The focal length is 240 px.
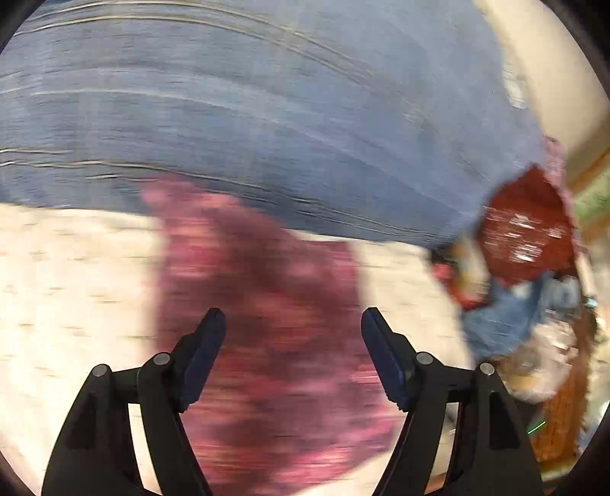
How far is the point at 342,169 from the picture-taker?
0.866 ft

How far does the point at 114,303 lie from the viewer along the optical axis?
164 millimetres

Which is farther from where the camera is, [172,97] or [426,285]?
[426,285]

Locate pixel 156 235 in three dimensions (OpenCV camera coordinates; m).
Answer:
(-0.152, -0.015, 0.216)

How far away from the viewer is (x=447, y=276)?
0.413 m

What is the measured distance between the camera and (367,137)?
239 mm

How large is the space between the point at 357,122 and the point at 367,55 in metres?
0.079

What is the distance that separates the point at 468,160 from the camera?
11.27 inches

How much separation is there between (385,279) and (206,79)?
1.087 feet

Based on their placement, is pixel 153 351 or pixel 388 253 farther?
pixel 388 253

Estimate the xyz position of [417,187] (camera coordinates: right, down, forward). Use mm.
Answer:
(177, -94, 310)

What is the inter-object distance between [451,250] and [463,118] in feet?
0.970

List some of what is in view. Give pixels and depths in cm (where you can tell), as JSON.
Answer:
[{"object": "wicker basket", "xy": [561, 419]}, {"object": "purple floral garment", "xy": [275, 324]}, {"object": "blue plaid bedcover", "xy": [266, 114], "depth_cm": 19.4}, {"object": "red bag", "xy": [530, 225]}]

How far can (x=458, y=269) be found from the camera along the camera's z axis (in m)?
0.418

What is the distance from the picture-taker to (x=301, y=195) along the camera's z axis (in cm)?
27.8

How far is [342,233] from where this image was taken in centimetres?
34.5

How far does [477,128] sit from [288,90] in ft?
0.935

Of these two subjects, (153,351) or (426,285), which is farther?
(426,285)
